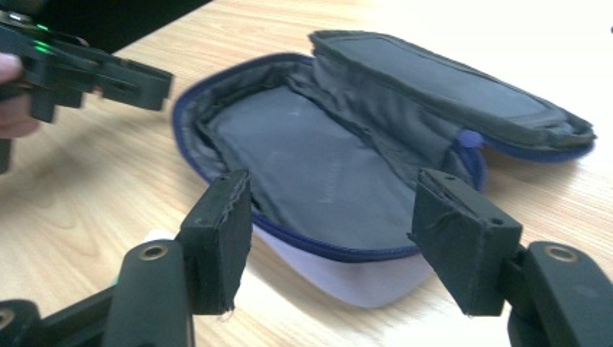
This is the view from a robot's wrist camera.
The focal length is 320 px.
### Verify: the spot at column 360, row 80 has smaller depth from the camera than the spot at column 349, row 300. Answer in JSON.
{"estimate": false}

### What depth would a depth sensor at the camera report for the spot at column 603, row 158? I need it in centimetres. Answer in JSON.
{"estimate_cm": 19.6}

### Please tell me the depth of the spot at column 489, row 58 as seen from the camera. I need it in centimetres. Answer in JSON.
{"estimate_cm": 28.8}

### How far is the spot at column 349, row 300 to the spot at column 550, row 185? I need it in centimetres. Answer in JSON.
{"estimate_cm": 14.2}

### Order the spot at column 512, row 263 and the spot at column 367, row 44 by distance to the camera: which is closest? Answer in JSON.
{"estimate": "spot at column 512, row 263"}

